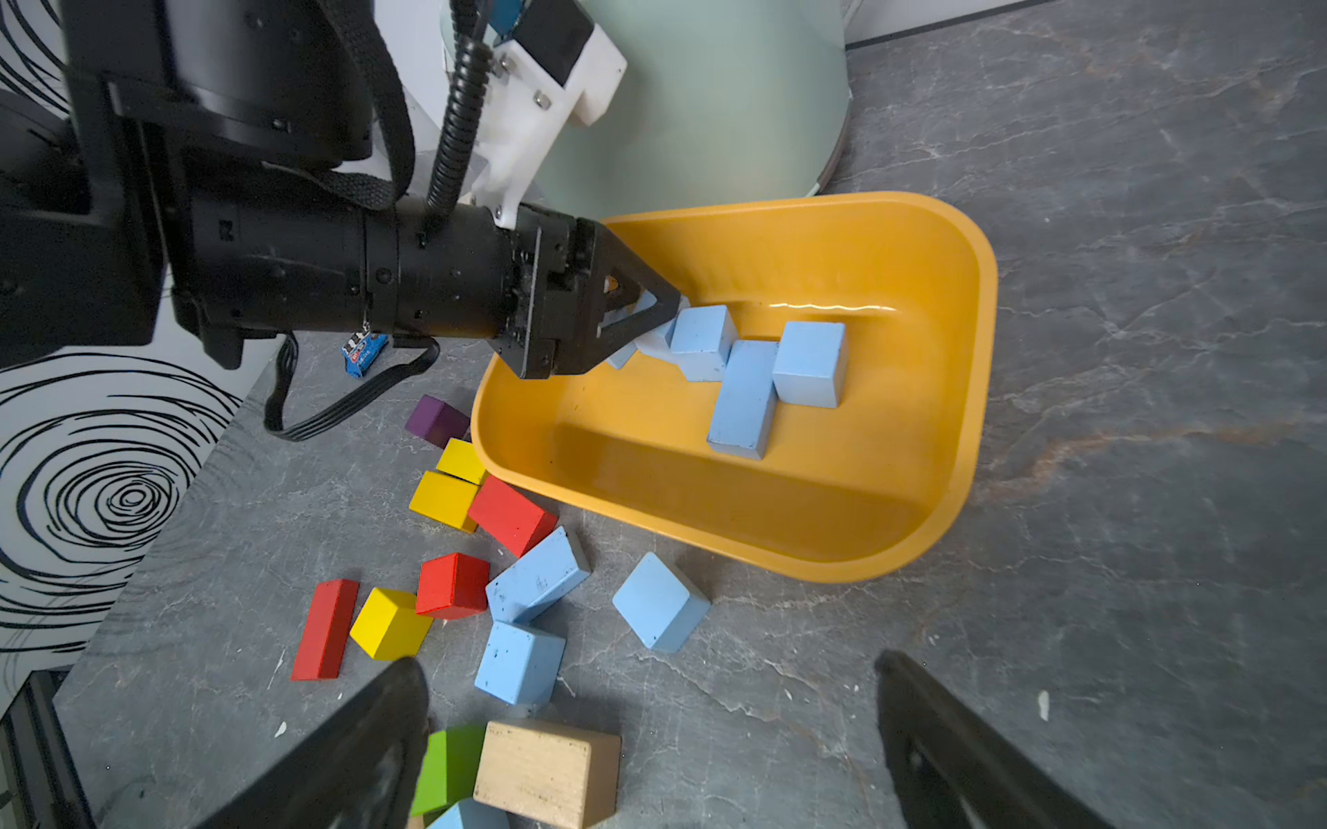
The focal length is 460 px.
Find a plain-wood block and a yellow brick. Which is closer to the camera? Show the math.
Plain-wood block: at (546, 778), depth ≈ 20.3 cm
Yellow brick: at (389, 631), depth ≈ 27.9 cm
Depths: 20.3 < 27.9
Closer to the camera: plain-wood block
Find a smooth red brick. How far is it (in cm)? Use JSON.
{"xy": [320, 654], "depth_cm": 31.3}
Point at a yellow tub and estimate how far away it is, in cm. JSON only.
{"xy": [854, 493], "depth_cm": 22.1}
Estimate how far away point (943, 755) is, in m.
0.073
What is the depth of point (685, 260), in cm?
28.8
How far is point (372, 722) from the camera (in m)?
0.077
